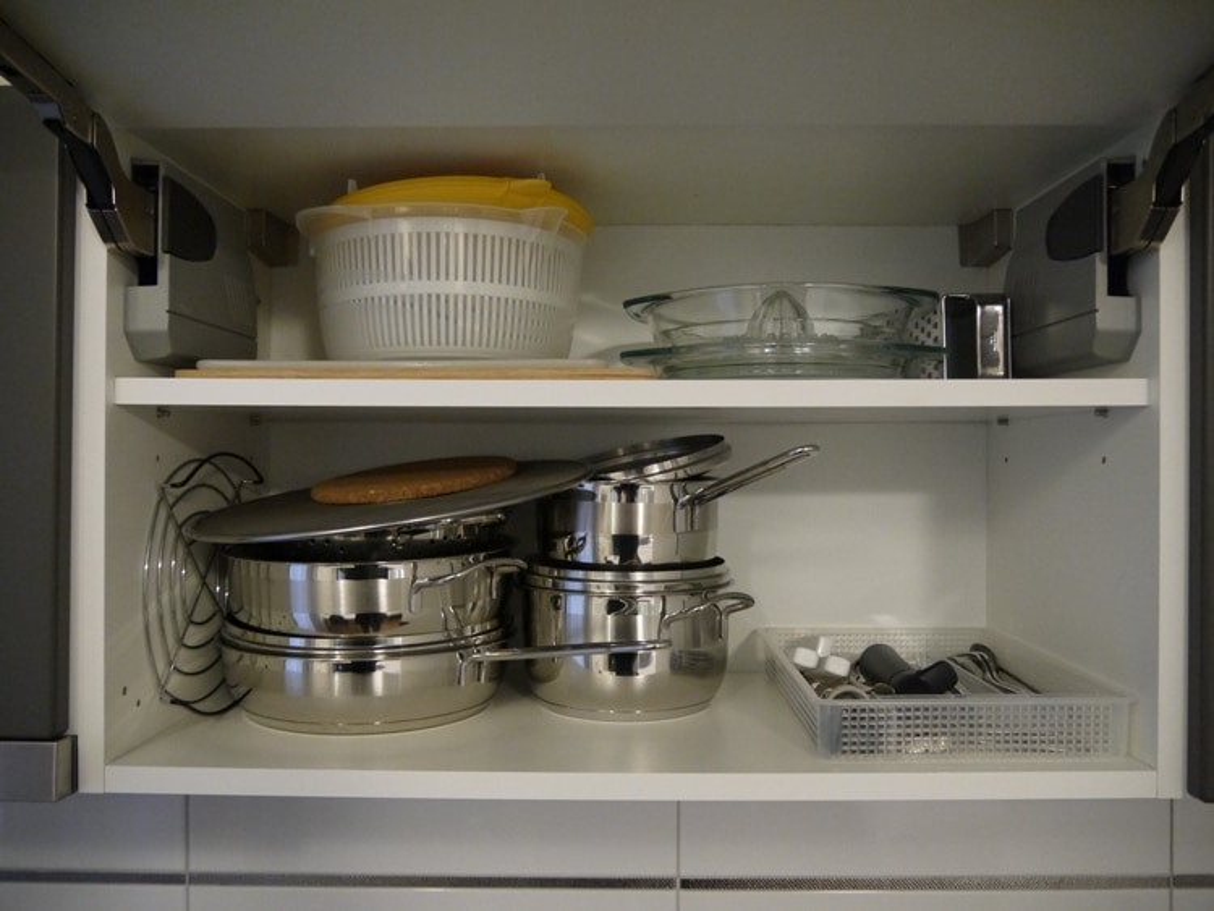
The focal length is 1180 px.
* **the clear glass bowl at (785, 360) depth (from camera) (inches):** 40.4
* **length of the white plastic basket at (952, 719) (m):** 0.306
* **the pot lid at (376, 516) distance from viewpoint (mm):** 974
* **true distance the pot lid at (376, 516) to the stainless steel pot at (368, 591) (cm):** 7.8
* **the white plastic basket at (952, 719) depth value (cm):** 100.1
